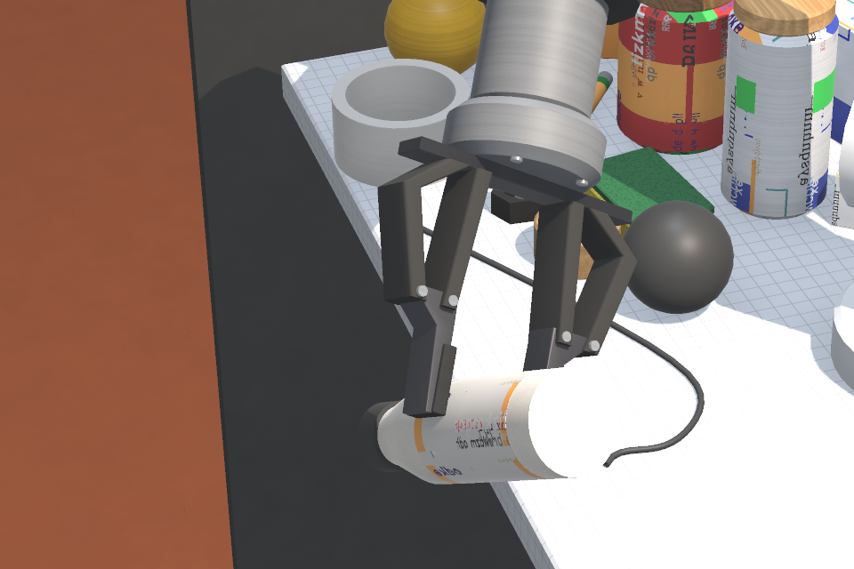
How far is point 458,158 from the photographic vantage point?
1.079 meters

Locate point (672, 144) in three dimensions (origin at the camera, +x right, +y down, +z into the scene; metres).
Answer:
(0.168, -0.096, 1.814)

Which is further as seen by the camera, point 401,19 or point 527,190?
point 401,19

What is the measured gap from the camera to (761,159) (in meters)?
1.725

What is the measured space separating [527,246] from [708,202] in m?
0.122

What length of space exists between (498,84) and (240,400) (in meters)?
1.391

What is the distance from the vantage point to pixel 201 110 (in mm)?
2274

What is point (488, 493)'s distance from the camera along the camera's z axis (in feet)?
8.561

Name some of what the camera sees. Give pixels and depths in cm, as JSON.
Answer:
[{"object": "ball", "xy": [679, 257], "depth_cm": 162.1}]

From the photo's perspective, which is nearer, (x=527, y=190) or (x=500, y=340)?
(x=527, y=190)

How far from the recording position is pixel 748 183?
1.740 metres

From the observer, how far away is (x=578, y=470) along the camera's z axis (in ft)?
3.362

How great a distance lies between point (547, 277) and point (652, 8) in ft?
2.268

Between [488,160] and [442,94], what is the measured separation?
29.75 inches

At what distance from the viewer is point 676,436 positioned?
1.556 metres

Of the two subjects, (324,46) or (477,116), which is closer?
(477,116)

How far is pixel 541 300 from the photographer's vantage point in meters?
1.110

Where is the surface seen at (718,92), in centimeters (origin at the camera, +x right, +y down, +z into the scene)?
(19.8, -13.1, 179.8)
